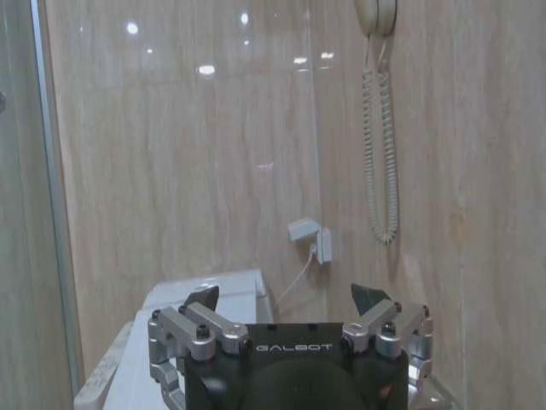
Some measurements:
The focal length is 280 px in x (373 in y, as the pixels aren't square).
Please identify which of the spot at pixel x=328, y=146 and the spot at pixel x=450, y=105 is nearest the camera. Answer: The spot at pixel x=450, y=105
What is the depth value of the spot at pixel x=177, y=107 in centimeters? Answer: 114.3 cm
How far is the spot at pixel x=255, y=94 from where the picture was taken in centimeters? Answer: 116.2 cm
